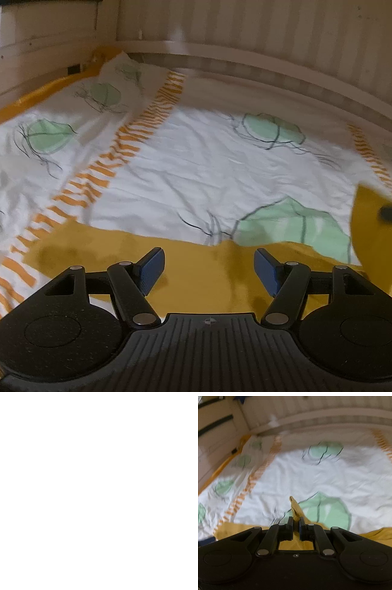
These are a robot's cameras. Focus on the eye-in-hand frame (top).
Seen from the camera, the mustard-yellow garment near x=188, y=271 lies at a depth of 11.9 in.
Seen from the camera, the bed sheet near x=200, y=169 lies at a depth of 20.1 in.
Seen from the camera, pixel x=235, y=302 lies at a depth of 10.7 in.
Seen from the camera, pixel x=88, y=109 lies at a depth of 23.1 in.
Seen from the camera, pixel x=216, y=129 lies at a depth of 26.7 in.
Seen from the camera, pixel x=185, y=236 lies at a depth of 14.3 in.
